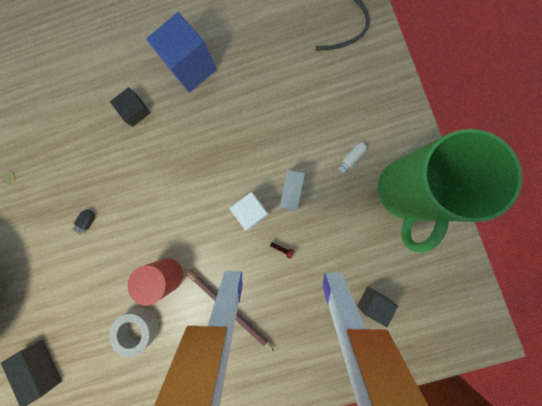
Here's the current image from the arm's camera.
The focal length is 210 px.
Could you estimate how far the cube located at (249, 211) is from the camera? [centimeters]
Along the camera's viewing axis, the cube located at (249, 211) is 25.0 centimeters out.

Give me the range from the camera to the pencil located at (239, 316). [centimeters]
The range from the camera to the pencil located at (239, 316) is 26.7 centimeters.

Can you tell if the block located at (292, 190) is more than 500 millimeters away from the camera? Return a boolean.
False

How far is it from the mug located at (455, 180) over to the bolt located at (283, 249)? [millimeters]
distance from the mug located at (455, 180) to the bolt located at (283, 249) is roughly 217 millimeters

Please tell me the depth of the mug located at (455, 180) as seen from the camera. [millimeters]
Seen from the camera, the mug located at (455, 180) lies at a depth of 248 millimeters.

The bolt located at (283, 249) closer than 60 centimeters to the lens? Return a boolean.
True

